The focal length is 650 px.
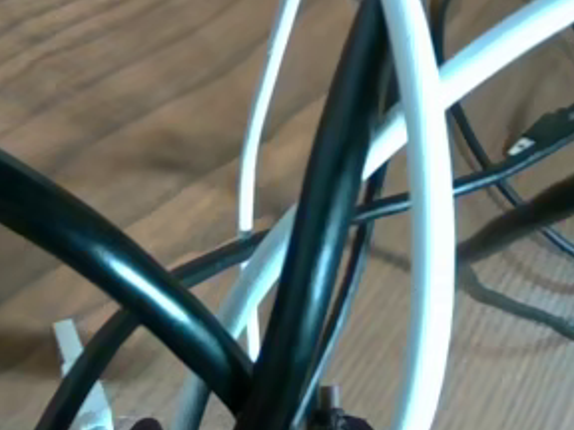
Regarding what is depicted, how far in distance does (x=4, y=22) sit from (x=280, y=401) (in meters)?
0.150

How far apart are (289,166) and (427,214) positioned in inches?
6.16

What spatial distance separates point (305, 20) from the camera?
24.8cm

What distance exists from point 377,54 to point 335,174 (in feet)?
0.051

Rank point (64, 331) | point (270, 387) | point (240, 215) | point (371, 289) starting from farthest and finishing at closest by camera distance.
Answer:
point (371, 289), point (240, 215), point (64, 331), point (270, 387)

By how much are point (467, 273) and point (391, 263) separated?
42 millimetres

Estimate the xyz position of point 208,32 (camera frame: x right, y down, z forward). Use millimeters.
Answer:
(-27, -62, 219)

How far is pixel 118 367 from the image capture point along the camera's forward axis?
0.168 m

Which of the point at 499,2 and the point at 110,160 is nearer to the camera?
the point at 110,160

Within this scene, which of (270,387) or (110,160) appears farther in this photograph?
(110,160)

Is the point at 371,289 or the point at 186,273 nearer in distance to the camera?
the point at 186,273

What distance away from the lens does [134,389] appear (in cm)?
16.8

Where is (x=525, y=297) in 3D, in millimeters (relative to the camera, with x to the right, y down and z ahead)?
(101, 35, 280)

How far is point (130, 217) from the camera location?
18.2 centimetres

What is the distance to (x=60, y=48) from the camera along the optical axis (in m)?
0.184

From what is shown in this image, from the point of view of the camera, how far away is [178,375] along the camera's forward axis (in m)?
0.177

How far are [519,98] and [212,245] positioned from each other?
0.199m

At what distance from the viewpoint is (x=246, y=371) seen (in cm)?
7.3

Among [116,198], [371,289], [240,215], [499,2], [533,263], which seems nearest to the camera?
[116,198]

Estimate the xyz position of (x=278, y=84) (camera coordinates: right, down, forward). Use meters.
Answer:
(-0.004, -0.046, 0.230)

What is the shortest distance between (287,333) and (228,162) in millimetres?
142

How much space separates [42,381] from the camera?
0.155 m

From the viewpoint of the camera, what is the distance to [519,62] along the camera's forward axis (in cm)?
33.3
